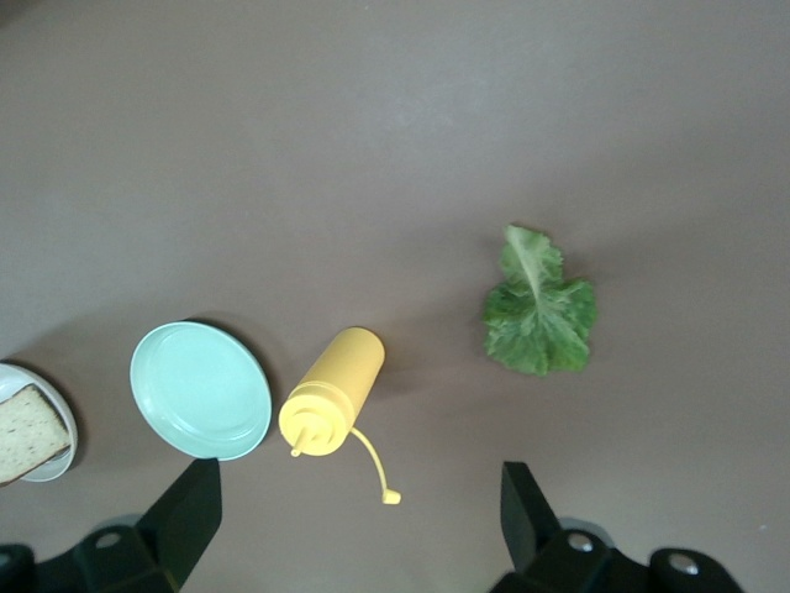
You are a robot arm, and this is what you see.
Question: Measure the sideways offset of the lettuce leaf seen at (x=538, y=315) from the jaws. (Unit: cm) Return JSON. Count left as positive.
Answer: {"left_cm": -16.0}

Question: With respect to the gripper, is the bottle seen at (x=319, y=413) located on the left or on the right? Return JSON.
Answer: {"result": "left"}

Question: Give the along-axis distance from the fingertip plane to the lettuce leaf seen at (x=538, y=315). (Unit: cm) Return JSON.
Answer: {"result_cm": 33.1}

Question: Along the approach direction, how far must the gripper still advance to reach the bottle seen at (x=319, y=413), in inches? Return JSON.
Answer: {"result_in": 9.4}

